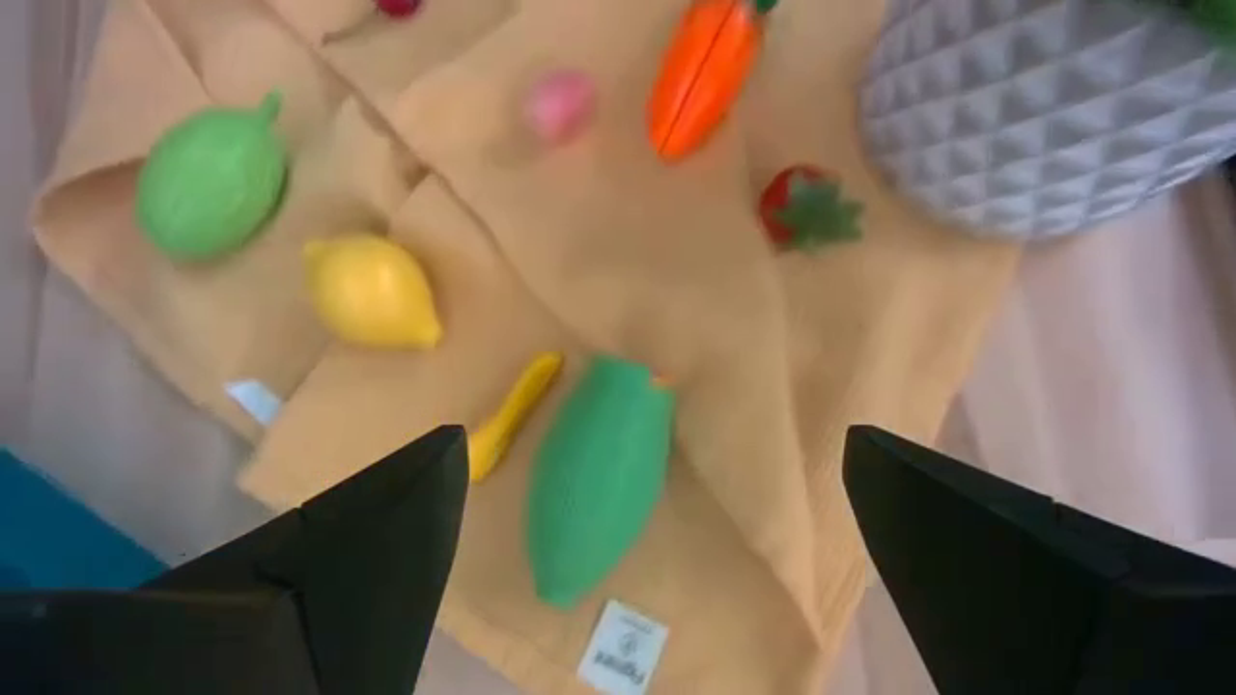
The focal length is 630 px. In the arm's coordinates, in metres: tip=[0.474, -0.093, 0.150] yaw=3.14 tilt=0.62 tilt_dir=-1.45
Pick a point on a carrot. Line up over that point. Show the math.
Carrot: pixel (709, 56)
Spot straight below the gripper: (673, 487)
Offset right in the picture ≈ 0.018 m
Offset up in the picture ≈ 0.169 m
Picture right, in the arm's axes = (cos(yaw), sin(yaw)) = (cos(3.14), sin(3.14)) = (-1.000, 0.002)
Picture up, in the arm's axes = (-sin(yaw), cos(yaw)) = (-0.002, -1.000)
Move = offset right × picture right + offset up × picture up = 0.018 × (-1.000, 0.002) + 0.169 × (-0.002, -1.000) = (-0.018, -0.169) m
Target = tip + move = (0.474, -0.093) + (-0.018, -0.169) = (0.456, -0.262) m
Length of the move = √((-0.018)² + (-0.169)²) = 0.170 m
Lined up before moving (within 0.02 m)? 0.170 ≥ 0.02, so no
